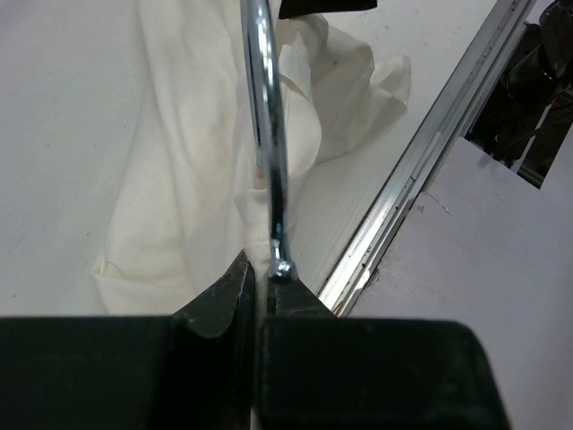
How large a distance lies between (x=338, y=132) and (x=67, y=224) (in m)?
0.324

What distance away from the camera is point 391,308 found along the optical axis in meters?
0.393

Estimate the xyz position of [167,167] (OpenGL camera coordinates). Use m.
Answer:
(-0.125, 0.056, -0.391)

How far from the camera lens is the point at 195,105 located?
15.62 inches

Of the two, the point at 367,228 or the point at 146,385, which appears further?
the point at 367,228

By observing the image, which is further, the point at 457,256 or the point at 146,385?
the point at 457,256

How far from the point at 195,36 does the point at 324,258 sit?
0.298 meters

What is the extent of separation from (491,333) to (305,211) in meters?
0.253

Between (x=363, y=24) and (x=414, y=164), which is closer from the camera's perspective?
(x=414, y=164)

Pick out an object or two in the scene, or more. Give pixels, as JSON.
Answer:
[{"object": "silver hook", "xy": [268, 135]}]

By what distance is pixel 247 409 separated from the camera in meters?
0.093

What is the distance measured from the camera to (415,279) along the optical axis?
40.2 cm

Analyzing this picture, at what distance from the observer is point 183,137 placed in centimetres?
38.9

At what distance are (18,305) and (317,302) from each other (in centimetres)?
40.3

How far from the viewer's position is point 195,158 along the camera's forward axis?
38.6cm

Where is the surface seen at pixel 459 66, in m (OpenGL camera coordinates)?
(0.243, 0.204, -0.469)

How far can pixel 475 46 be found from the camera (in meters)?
0.478

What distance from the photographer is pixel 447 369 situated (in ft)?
0.102
